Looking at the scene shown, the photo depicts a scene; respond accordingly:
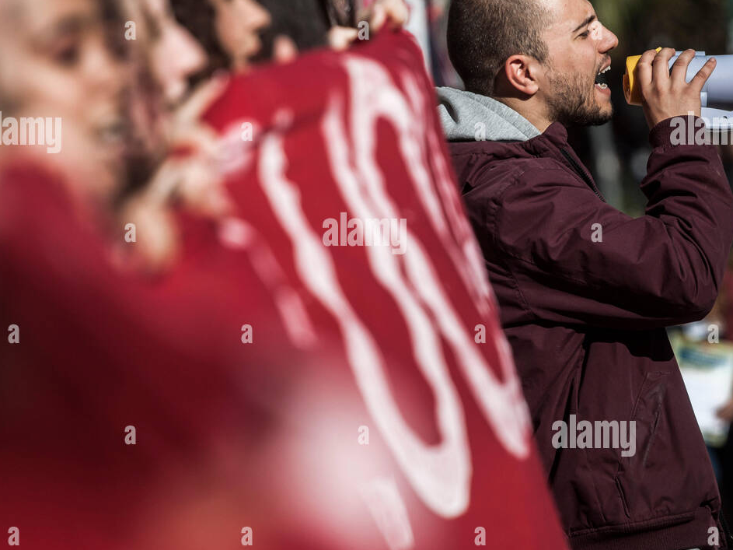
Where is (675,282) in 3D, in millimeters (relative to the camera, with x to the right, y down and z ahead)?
(536, 12, 4247)

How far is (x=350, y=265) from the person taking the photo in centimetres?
324

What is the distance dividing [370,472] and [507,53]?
6.83ft

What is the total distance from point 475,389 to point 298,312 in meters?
0.58

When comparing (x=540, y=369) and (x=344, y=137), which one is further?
(x=540, y=369)

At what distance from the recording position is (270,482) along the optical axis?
2.91 m

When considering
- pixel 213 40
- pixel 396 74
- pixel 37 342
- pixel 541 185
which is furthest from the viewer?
pixel 541 185

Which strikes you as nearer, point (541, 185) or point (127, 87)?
point (127, 87)

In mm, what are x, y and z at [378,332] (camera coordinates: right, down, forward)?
(15, 76, 3254)

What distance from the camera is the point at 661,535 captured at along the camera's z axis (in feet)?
14.4

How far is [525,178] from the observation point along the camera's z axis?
176 inches

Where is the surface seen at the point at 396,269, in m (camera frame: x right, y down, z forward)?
(0.04, -0.01, 3.39)

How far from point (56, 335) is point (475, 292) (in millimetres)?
1139

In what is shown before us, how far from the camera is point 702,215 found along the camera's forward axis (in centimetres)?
439

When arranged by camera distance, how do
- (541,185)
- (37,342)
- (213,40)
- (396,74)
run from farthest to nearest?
(541,185)
(396,74)
(213,40)
(37,342)

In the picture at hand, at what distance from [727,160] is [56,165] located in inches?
460

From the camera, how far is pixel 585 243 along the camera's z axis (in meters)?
4.30

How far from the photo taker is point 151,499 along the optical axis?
2815 mm

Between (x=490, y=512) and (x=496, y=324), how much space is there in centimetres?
42

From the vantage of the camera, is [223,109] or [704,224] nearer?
[223,109]

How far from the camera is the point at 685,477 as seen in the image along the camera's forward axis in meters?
4.47

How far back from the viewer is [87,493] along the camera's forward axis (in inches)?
110

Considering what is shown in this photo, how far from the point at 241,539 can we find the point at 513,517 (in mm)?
717
